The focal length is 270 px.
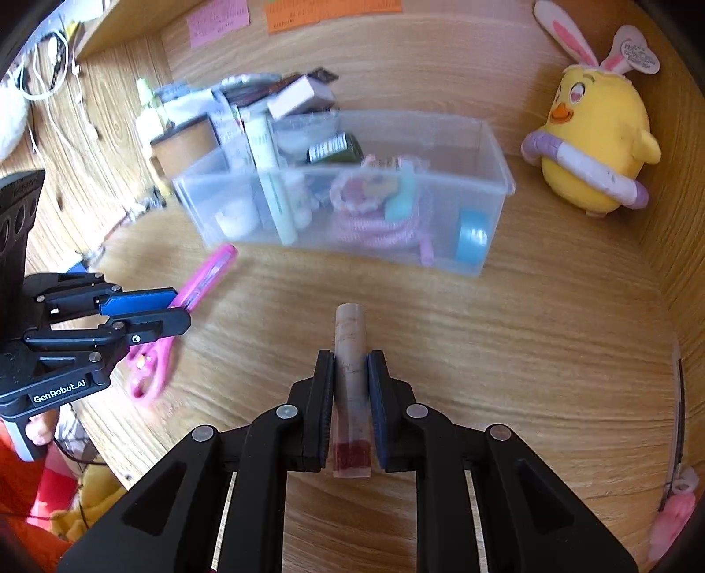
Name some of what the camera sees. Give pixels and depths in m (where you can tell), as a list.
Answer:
- scissors (198, 282): 0.154 m
- clear lip-gloss tube (350, 335)
- bin (470, 158): 0.241 m
- pink coiled cord (375, 229)
- yellow chick plush (591, 146)

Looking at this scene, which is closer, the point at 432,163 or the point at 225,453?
the point at 225,453

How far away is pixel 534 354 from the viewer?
0.132 metres

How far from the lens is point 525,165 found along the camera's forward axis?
0.952ft

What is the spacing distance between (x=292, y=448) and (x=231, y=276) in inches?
6.89

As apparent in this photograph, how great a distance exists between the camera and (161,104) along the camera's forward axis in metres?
0.260

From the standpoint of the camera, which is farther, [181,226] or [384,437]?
[181,226]

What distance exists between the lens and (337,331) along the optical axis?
131mm

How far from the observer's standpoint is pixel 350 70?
297 mm

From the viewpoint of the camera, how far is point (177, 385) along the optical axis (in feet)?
0.487

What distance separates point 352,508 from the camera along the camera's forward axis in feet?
0.316

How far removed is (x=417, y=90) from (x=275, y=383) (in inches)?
15.32

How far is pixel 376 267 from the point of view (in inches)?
7.65

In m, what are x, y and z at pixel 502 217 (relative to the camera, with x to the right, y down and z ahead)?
(0.143, -0.070, 0.216)

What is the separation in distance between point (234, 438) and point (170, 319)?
102 mm

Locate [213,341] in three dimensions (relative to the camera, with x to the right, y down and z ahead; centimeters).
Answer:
(-9.2, 3.3, 16.9)

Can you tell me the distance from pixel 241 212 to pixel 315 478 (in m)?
0.193
